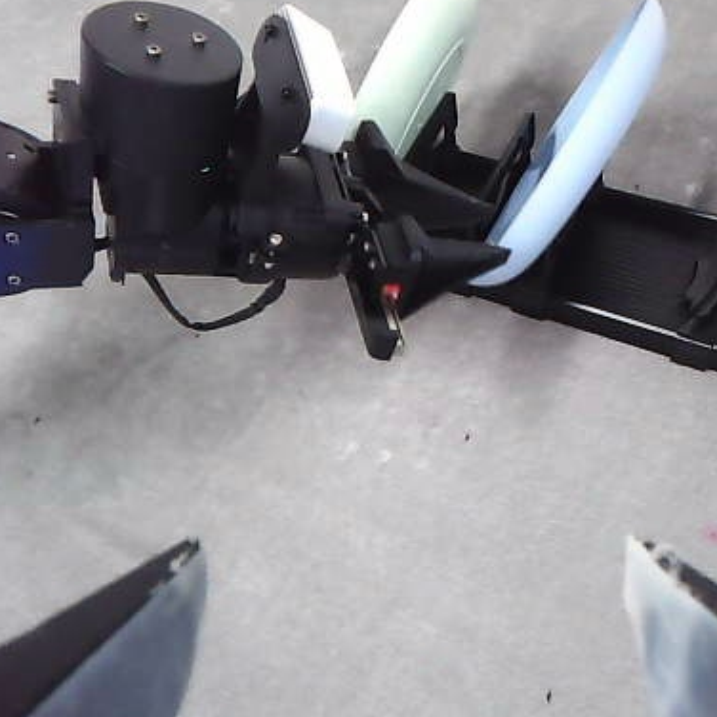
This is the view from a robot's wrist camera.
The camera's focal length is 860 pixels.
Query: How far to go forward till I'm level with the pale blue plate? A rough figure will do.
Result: 35 centimeters
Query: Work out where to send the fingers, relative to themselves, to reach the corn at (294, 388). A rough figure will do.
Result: This photo doesn't show any corn.
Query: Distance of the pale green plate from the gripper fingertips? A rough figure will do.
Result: 39 centimeters
